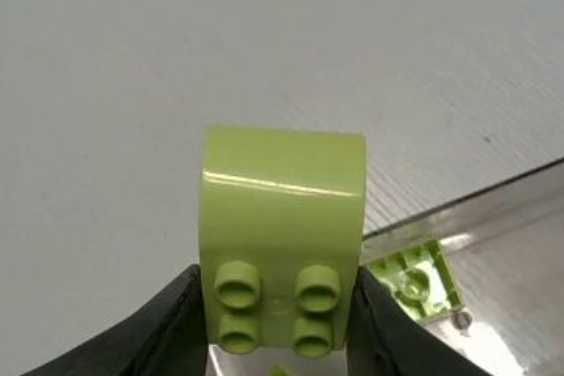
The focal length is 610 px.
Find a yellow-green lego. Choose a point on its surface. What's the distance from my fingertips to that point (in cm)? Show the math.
Where the fingertips would meet: at (278, 281), depth ≈ 14.9 cm
Yellow-green lego: at (281, 192), depth ≈ 11.4 cm
Forward = object depth - fingertip depth = 11.4 - 14.9 = -3.5 cm
Right of the fingertips ≈ 0.2 cm
Down from the fingertips ≈ -2.0 cm
Straight-line distance = √(forward² + right² + down²) = √((-3.5)² + 0.2² + (-2.0)²) = 4.0 cm
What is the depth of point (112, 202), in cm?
30.5
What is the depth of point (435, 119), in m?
0.294
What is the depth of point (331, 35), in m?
0.312
